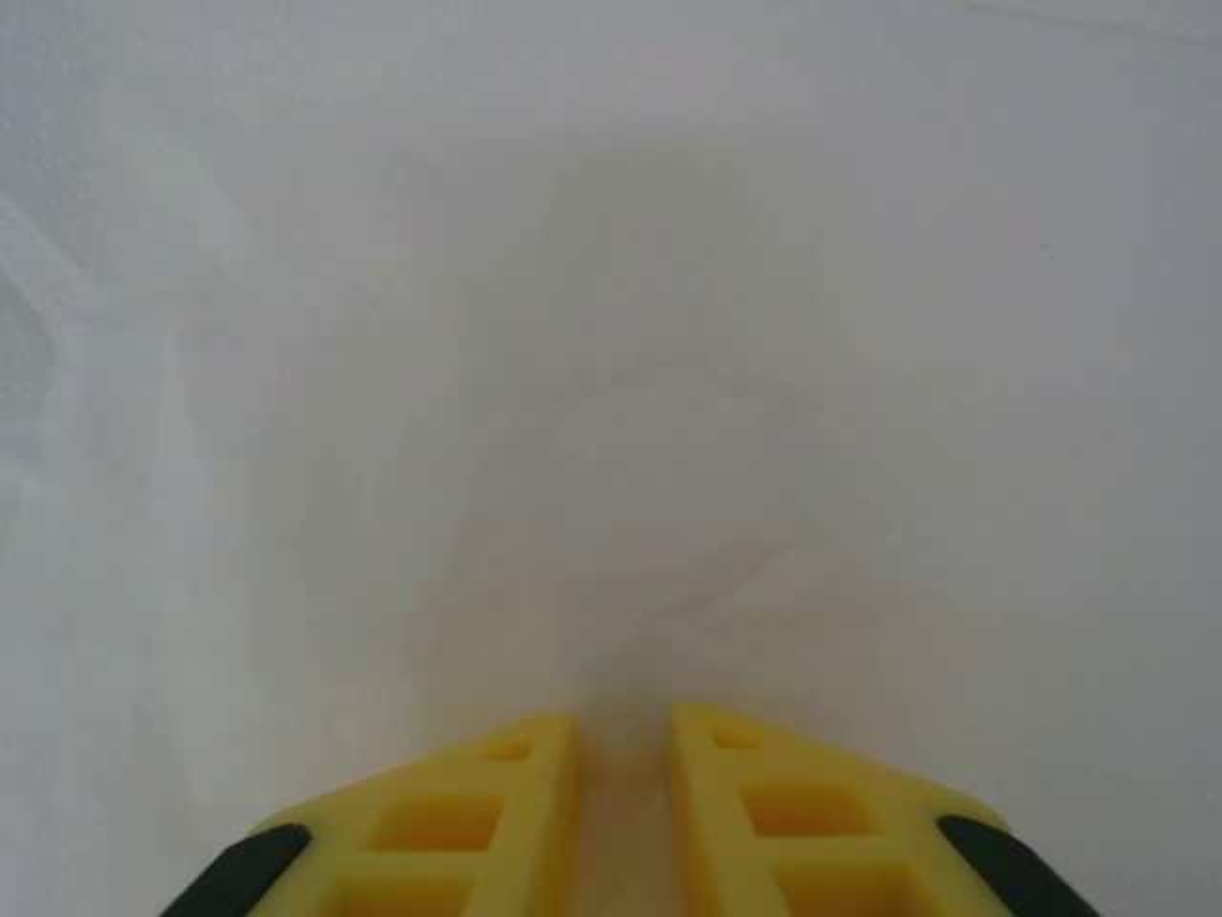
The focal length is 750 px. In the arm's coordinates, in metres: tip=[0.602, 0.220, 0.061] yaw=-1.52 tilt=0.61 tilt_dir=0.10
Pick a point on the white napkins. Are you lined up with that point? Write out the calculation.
White napkins: at (611, 344)
Going straight down, the gripper lands at: (622, 741)
Offset right in the picture ≈ 0.001 m
Offset up in the picture ≈ 0.050 m
Picture right, in the arm's axes = (cos(yaw), sin(yaw)) = (cos(-1.52), sin(-1.52)) = (0.051, -0.999)
Picture up, in the arm's axes = (-sin(yaw), cos(yaw)) = (0.999, 0.051)
Move = offset right * picture right + offset up * picture up = 0.001 * (0.051, -0.999) + 0.050 * (0.999, 0.051) = (0.050, 0.002) m
New position = tip + move = (0.602, 0.220) + (0.050, 0.002) = (0.652, 0.222) m
Distance to move = sqrt(0.050^2 + 0.002^2) = 0.050 m
Lined up (within 0.02 m)? 0.050 >= 0.02, so no
